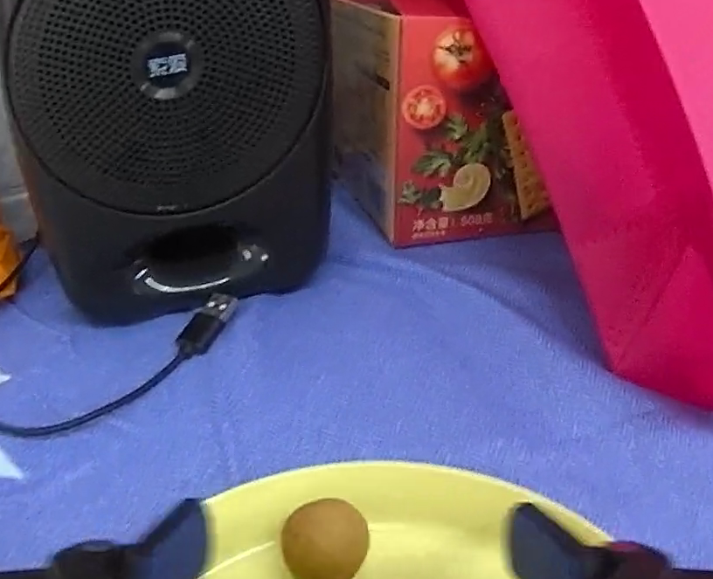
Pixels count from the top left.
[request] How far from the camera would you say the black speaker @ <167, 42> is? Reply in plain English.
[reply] It's roughly 21.0 cm from the lens.
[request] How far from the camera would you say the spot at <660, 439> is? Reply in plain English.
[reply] About 22.1 cm.
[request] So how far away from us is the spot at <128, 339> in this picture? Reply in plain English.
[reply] The camera is 25.9 cm from the spot at <128, 339>.
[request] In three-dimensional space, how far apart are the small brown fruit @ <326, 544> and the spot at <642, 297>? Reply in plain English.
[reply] That's roughly 14.4 cm.
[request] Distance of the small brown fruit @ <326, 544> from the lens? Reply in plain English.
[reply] 16.5 cm or so.
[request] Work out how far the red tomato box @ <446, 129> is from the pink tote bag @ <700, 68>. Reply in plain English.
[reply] I get 11.8 cm.
